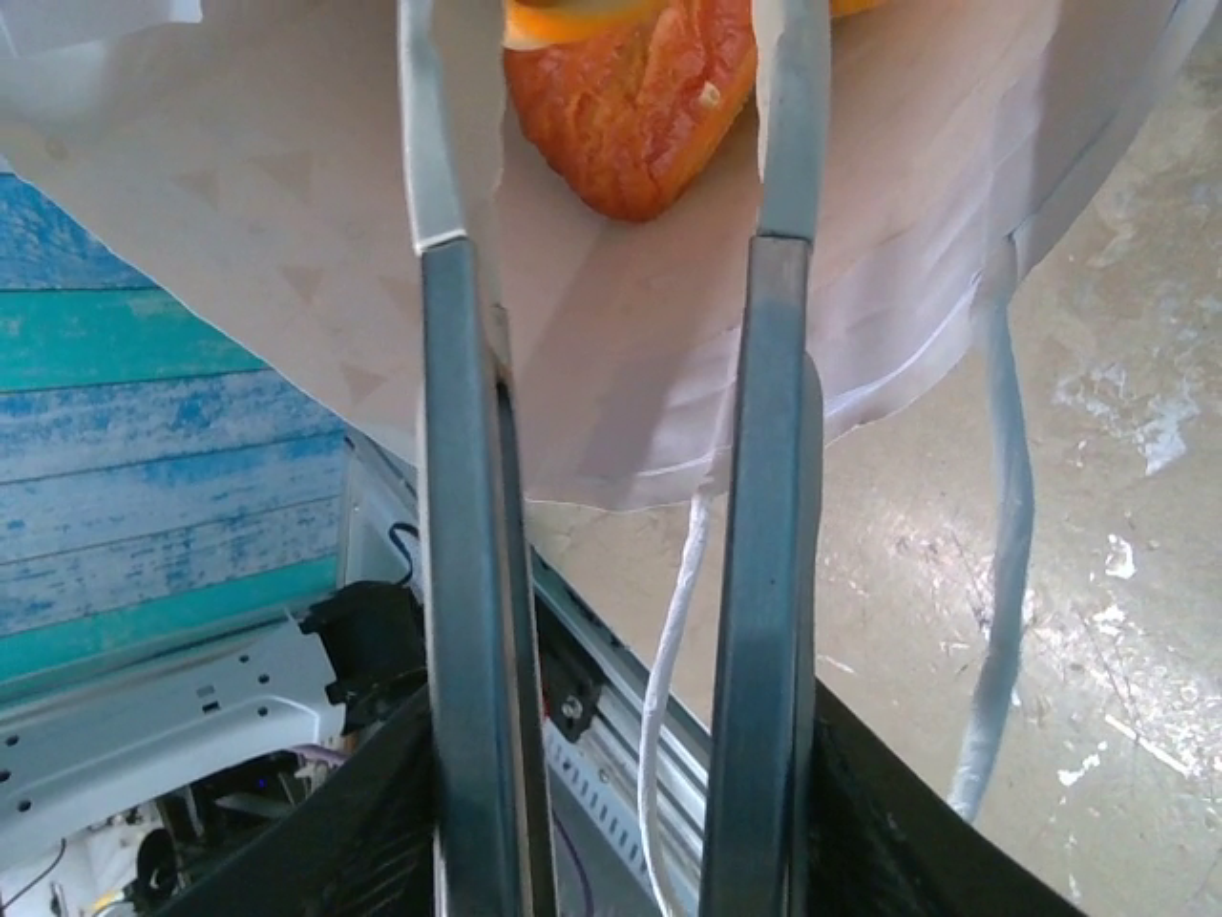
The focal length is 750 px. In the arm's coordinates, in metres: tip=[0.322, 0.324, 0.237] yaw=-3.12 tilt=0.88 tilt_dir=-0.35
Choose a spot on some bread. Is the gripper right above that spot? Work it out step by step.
Bread: pixel (625, 109)
Going straight down, the gripper lands at: (1147, 458)
Error right in the image ≈ -0.096 m
Error up in the image ≈ 0.102 m
Image right, in the arm's axes = (cos(yaw), sin(yaw)) = (cos(-3.12), sin(-3.12)) = (-1.000, -0.022)
Image up, in the arm's axes = (-sin(yaw), cos(yaw)) = (0.022, -1.000)
Move = error right × image right + error up × image up = -0.096 × (-1.000, -0.022) + 0.102 × (0.022, -1.000) = (0.098, -0.100) m
Goal = tip + move = (0.322, 0.324) + (0.098, -0.100) = (0.420, 0.224) m
Length of the move = √(0.098² + (-0.100)²) = 0.140 m
Lined up (within 0.02 m)? 0.140 ≥ 0.02, so no
